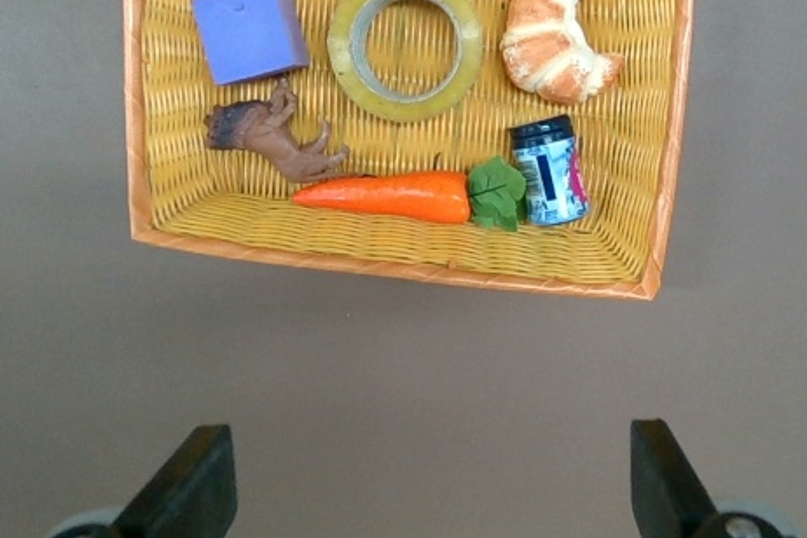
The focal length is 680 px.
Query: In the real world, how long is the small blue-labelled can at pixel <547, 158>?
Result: Looks like 7.7 centimeters.
